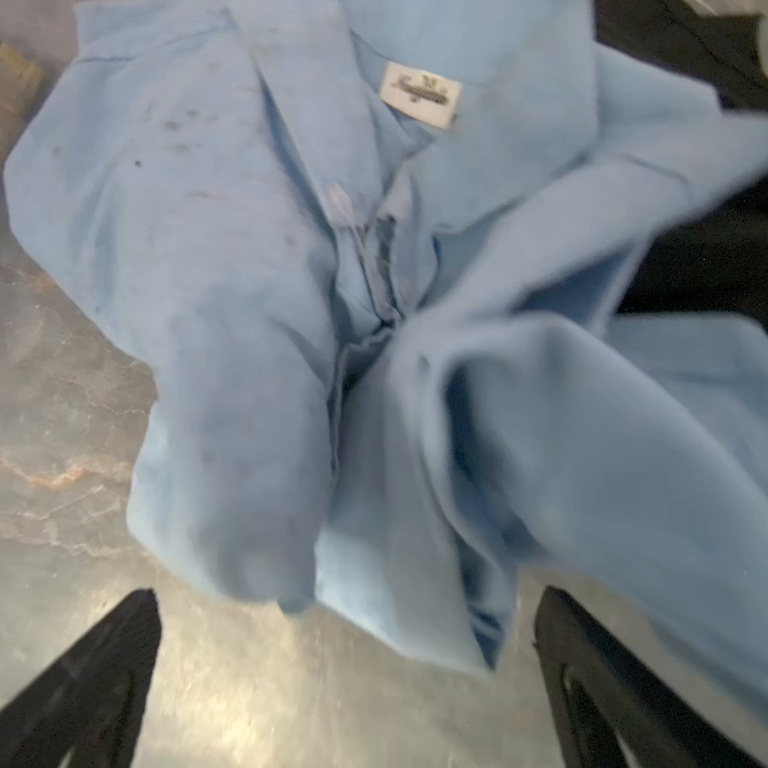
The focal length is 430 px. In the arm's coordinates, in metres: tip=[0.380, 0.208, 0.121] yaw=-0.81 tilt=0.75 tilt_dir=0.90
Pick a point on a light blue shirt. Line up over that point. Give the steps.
Light blue shirt: pixel (230, 300)
Spot straight below the gripper: (382, 566)
Gap right in the picture ≈ -0.039 m
Gap up in the picture ≈ 0.080 m
Picture right, in the arm's axes = (cos(yaw), sin(yaw)) = (cos(-0.81), sin(-0.81)) = (0.689, -0.724)
Picture up, in the arm's axes = (-sin(yaw), cos(yaw)) = (0.724, 0.689)
Move = gap right · picture right + gap up · picture up = -0.039 · (0.689, -0.724) + 0.080 · (0.724, 0.689) = (0.031, 0.083) m
Target = tip + move = (0.380, 0.208) + (0.031, 0.083) = (0.411, 0.291) m
Length of the move = √(0.031² + 0.083²) = 0.089 m
Lined up before moving (within 0.02 m)? 0.089 ≥ 0.02, so no
